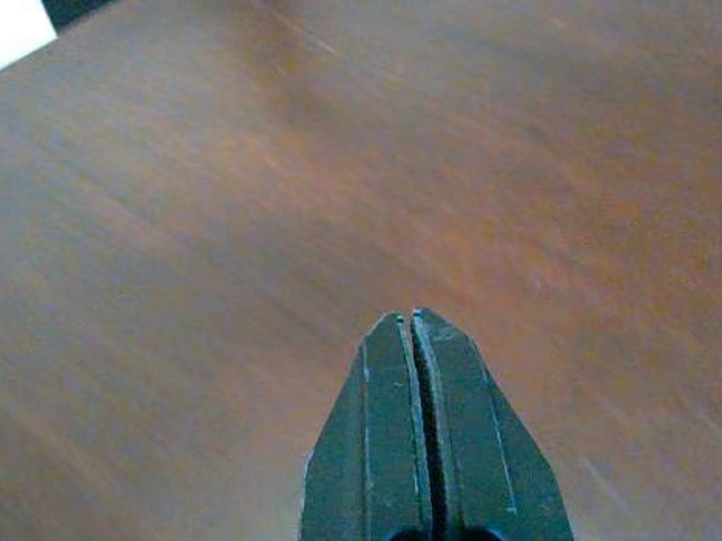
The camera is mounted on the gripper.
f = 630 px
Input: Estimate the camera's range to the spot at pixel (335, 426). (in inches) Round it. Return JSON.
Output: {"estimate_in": 3}
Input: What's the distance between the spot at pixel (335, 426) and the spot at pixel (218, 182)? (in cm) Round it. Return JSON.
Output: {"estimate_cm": 18}
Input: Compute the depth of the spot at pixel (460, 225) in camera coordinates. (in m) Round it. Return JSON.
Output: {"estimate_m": 0.23}
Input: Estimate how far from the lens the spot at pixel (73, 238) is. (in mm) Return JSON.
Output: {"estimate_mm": 237}
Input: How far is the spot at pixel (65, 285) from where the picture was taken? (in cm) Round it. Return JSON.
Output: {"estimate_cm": 22}
